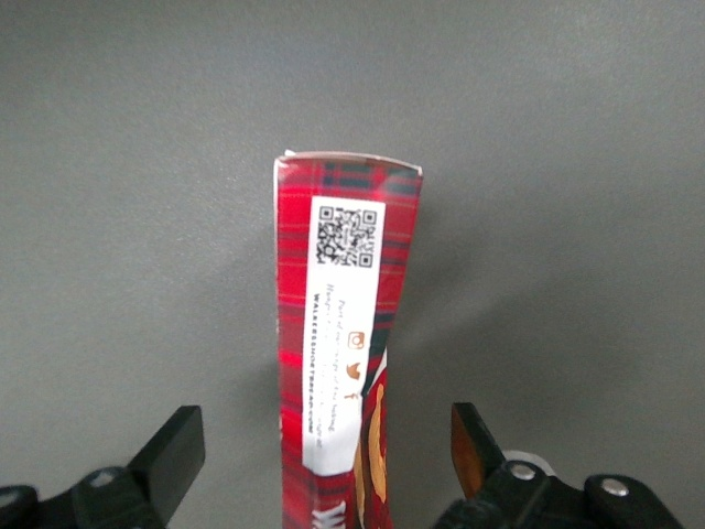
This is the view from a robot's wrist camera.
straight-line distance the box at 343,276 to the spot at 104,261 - 6.4 inches
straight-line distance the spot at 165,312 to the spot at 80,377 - 2.2 inches
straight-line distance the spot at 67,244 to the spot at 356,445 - 7.2 inches
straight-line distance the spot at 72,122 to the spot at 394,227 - 7.3 inches
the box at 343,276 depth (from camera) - 4.2 inches
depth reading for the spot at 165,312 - 8.5 inches
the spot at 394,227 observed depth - 4.3 inches
